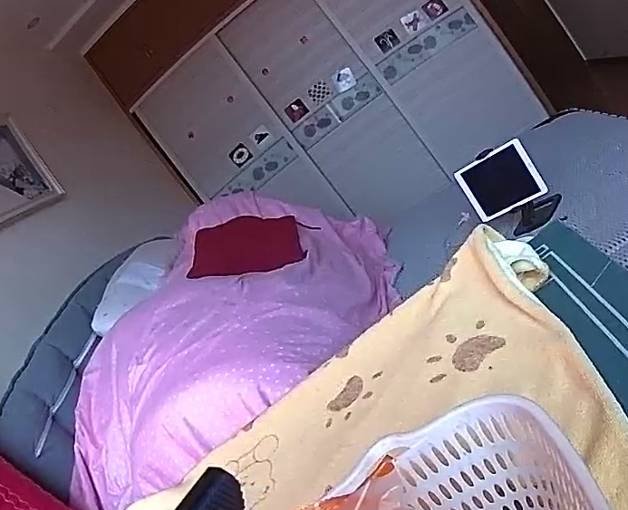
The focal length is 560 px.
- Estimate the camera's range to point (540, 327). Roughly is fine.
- Maybe 39cm.
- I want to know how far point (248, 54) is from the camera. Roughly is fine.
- The camera is 377cm from point (248, 54).
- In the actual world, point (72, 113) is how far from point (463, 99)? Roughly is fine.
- approx 261cm
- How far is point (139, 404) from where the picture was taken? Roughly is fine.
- Looks like 134cm.
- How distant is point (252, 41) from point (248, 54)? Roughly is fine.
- Roughly 10cm in a straight line.
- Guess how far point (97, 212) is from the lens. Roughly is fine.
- Estimated at 299cm.
